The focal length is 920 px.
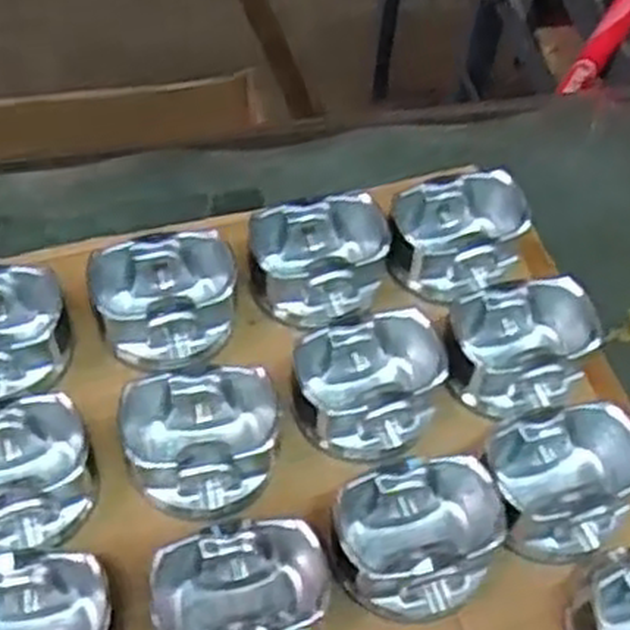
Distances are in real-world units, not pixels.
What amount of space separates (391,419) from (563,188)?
1.035 ft

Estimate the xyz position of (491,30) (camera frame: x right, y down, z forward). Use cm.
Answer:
(18.7, -30.1, 98.2)

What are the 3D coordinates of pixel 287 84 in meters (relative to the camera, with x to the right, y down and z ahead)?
(-0.029, -0.243, 0.975)

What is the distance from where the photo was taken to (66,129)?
1.09 m

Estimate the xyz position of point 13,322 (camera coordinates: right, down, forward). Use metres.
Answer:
(-0.150, 0.004, 0.458)

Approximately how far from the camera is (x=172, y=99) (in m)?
1.09

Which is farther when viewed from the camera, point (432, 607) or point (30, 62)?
point (30, 62)

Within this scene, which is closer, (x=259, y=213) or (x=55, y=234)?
(x=259, y=213)

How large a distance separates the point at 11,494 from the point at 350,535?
0.15 meters

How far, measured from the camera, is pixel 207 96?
1089mm

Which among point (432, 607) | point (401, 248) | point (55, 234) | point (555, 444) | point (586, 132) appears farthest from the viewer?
point (586, 132)

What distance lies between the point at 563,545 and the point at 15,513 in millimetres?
240

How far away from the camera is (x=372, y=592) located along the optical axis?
386mm

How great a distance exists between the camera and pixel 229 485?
1.342 ft

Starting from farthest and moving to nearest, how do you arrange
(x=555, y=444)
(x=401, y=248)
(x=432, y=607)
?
(x=401, y=248) > (x=555, y=444) > (x=432, y=607)

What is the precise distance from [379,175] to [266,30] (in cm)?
38.5

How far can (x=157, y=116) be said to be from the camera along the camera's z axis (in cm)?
109.9

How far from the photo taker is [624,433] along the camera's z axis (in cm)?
41.3

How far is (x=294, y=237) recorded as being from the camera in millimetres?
492

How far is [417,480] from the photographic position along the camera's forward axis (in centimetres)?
39.9

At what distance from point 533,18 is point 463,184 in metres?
0.46

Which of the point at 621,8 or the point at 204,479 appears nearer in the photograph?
the point at 204,479

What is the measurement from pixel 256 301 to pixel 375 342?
0.07 m
